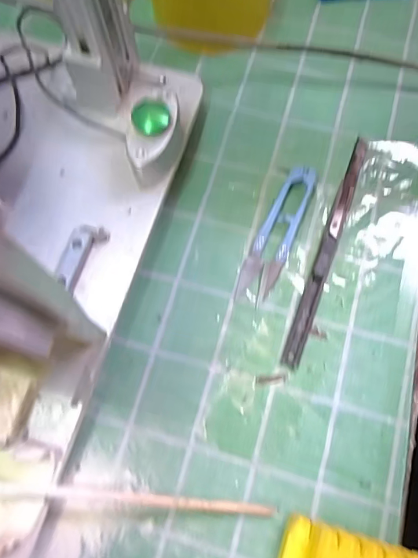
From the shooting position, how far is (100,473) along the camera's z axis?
0.751 feet

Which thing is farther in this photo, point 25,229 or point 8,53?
point 8,53

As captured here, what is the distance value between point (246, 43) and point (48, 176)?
172 mm

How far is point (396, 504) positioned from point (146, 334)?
0.175 meters

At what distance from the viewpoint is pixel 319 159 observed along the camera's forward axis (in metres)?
0.297

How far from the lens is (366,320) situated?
256 millimetres

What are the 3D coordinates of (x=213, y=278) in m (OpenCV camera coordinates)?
(0.003, 0.000, 0.270)

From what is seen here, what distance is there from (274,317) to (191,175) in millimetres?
120

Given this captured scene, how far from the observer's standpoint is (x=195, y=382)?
0.808 ft

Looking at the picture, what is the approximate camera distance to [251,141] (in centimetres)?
30.5

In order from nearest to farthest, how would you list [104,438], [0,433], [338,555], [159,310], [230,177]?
[0,433] < [338,555] < [104,438] < [159,310] < [230,177]

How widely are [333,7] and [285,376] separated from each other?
307mm

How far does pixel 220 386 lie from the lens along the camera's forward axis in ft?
0.804

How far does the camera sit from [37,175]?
10.84 inches

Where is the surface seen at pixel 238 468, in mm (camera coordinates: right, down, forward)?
(17, 110, 228)

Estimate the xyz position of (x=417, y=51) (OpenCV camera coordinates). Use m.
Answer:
(0.166, -0.180, 0.331)

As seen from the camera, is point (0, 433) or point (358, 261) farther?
point (358, 261)

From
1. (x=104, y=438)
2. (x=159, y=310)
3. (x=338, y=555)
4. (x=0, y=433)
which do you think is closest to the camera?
(x=0, y=433)

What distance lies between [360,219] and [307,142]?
7.0 centimetres

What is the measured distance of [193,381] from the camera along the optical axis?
24.7 cm

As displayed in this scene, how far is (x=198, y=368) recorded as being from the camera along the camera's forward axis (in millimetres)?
249

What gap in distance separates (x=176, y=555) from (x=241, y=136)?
275 mm

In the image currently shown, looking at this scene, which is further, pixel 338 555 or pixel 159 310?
pixel 159 310
